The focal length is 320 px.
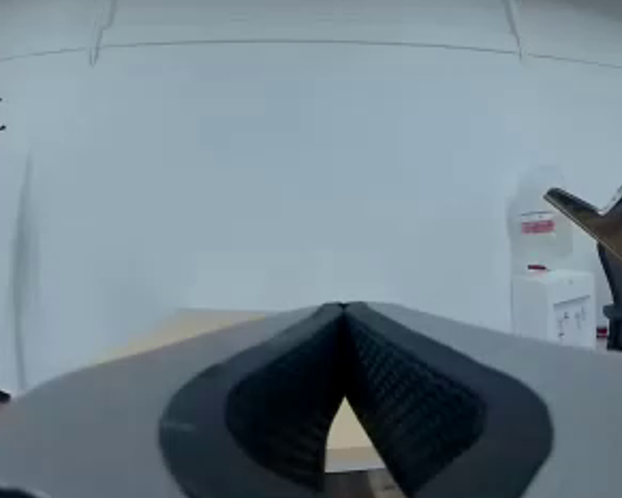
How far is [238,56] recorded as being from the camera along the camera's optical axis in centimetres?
153.5

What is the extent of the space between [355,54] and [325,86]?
0.891ft

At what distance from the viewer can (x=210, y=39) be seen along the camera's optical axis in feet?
5.02

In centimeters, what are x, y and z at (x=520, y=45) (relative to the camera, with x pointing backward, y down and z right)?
(-153.9, -122.8, 136.7)

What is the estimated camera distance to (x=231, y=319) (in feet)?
4.60

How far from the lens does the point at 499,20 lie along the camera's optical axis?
1.53 meters

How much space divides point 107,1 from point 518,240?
2.91m

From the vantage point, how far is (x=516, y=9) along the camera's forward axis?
5.011 ft

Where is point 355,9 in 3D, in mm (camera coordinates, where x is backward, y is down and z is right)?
(-1526, -1386, 253)

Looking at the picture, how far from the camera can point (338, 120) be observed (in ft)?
5.10

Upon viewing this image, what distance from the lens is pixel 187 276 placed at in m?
1.59

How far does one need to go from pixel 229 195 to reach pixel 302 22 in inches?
42.24

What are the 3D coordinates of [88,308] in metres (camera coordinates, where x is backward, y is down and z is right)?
(-1.596, 0.369, -1.149)

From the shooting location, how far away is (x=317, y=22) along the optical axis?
1.53m

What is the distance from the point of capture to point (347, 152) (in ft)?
5.13

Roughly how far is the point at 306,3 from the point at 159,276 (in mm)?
1730

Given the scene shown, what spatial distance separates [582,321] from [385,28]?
1.91 metres

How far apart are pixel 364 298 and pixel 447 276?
0.44 m
